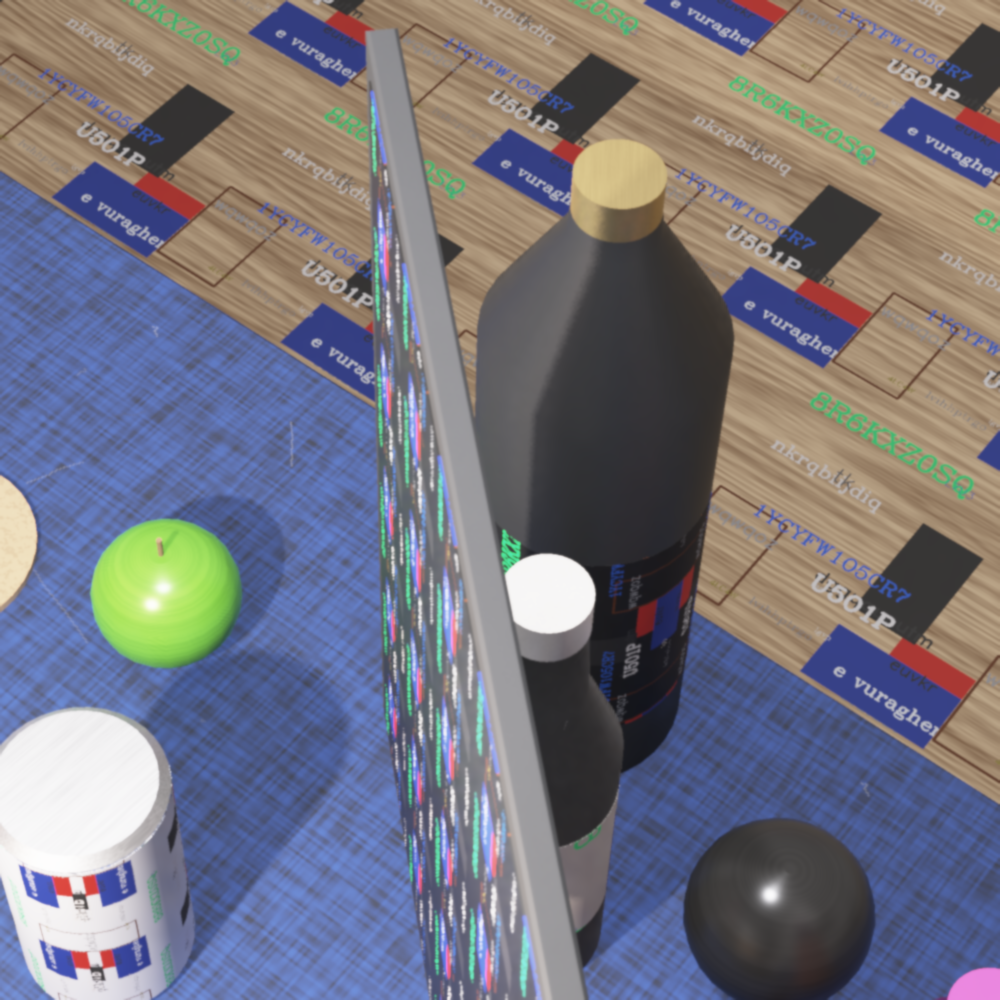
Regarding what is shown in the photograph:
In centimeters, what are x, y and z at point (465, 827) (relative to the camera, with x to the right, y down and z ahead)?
(-0.8, 7.7, 60.3)

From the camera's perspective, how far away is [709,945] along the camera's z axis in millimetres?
943

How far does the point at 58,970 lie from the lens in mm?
945

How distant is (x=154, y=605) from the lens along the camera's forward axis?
1022mm

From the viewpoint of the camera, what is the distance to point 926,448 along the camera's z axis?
7.300ft

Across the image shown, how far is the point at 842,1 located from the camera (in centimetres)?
255.0

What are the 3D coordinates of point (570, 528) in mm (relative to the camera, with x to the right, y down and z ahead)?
(25, 10, 894)

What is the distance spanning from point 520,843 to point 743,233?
6.263ft

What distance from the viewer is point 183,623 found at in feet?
3.36

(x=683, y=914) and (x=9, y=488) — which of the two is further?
(x=9, y=488)

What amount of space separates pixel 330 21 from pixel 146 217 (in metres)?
0.31

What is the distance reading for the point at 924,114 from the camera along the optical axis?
2.46m

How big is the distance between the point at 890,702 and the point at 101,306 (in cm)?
105.6

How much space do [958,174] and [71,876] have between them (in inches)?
66.92

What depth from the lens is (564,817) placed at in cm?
87.3

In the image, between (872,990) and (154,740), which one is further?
(872,990)

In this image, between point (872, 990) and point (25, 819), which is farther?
point (872, 990)

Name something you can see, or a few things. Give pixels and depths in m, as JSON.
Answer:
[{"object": "ball", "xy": [779, 912], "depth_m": 0.929}]
